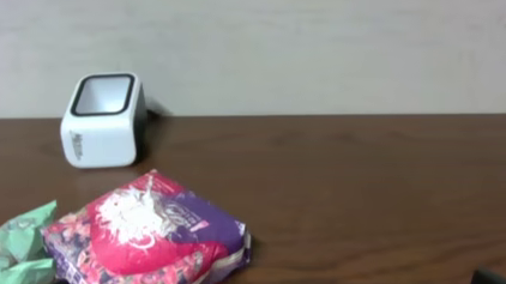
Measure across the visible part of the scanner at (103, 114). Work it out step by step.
Real span ≈ 12.4 cm
Edge pixels: (103, 73), (103, 167)
Apparent span = 167 − 73 = 94 px
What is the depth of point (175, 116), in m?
0.606
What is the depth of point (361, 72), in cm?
55.0
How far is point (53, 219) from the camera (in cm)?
33.3
